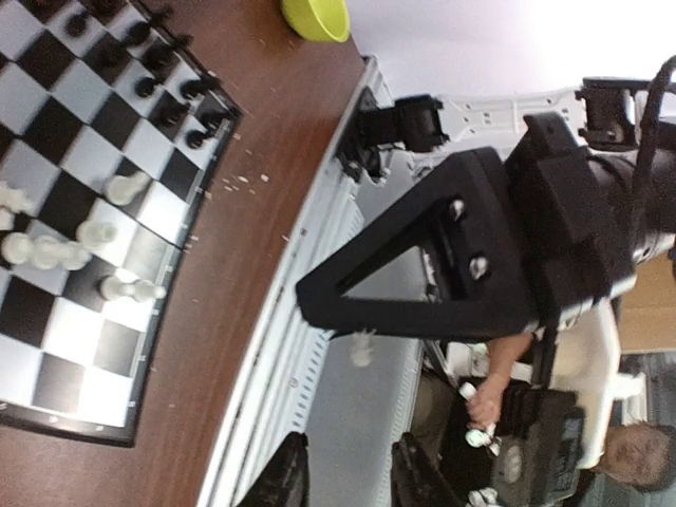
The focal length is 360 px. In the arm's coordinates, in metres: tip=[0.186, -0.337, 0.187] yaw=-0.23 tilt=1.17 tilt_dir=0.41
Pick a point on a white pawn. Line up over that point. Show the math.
White pawn: at (123, 189)
Where the gripper would land: (102, 372)
Error right in the image ≈ 0.002 m
Error up in the image ≈ 0.113 m
Image right, in the arm's axes = (cos(yaw), sin(yaw)) = (cos(-0.23), sin(-0.23)) = (0.974, -0.228)
Image up, in the arm's axes = (-sin(yaw), cos(yaw)) = (0.228, 0.974)
Move = error right × image right + error up × image up = 0.002 × (0.974, -0.228) + 0.113 × (0.228, 0.974) = (0.028, 0.110) m
Target = tip + move = (0.186, -0.337) + (0.028, 0.110) = (0.214, -0.227) m
Distance to move = √(0.028² + 0.110²) = 0.114 m
Lined up already (within 0.02 m)? 0.114 ≥ 0.02, so no
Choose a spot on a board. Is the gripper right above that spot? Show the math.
Board: at (78, 127)
Where the gripper would land: (102, 372)
Error right in the image ≈ -0.038 m
Error up in the image ≈ 0.141 m
Image right, in the arm's axes = (cos(yaw), sin(yaw)) = (cos(-0.23), sin(-0.23)) = (0.974, -0.228)
Image up, in the arm's axes = (-sin(yaw), cos(yaw)) = (0.228, 0.974)
Move = error right × image right + error up × image up = -0.038 × (0.974, -0.228) + 0.141 × (0.228, 0.974) = (-0.005, 0.146) m
Target = tip + move = (0.186, -0.337) + (-0.005, 0.146) = (0.181, -0.191) m
Distance to move = √((-0.005)² + 0.146²) = 0.146 m
Lined up (within 0.02 m)? 0.146 ≥ 0.02, so no
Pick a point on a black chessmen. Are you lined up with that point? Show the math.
Black chessmen: at (193, 89)
Where the gripper would land: (102, 372)
Error right in the image ≈ 0.036 m
Error up in the image ≈ 0.202 m
Image right, in the arm's axes = (cos(yaw), sin(yaw)) = (cos(-0.23), sin(-0.23)) = (0.974, -0.228)
Image up, in the arm's axes = (-sin(yaw), cos(yaw)) = (0.228, 0.974)
Move = error right × image right + error up × image up = 0.036 × (0.974, -0.228) + 0.202 × (0.228, 0.974) = (0.081, 0.189) m
Target = tip + move = (0.186, -0.337) + (0.081, 0.189) = (0.267, -0.148) m
Distance to move = √(0.081² + 0.189²) = 0.206 m
Lined up (within 0.02 m)? 0.206 ≥ 0.02, so no
